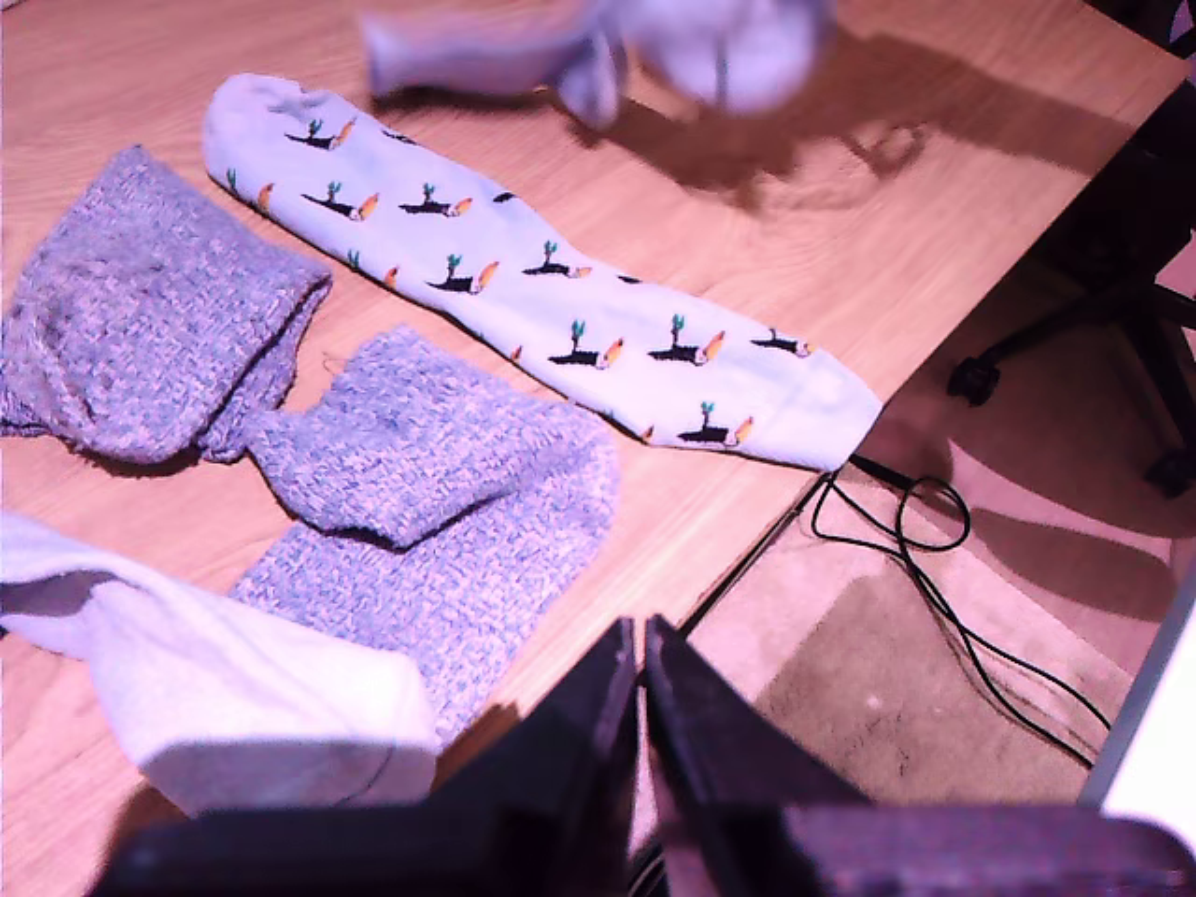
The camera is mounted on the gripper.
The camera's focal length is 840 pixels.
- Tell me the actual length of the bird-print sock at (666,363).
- 11.7 in
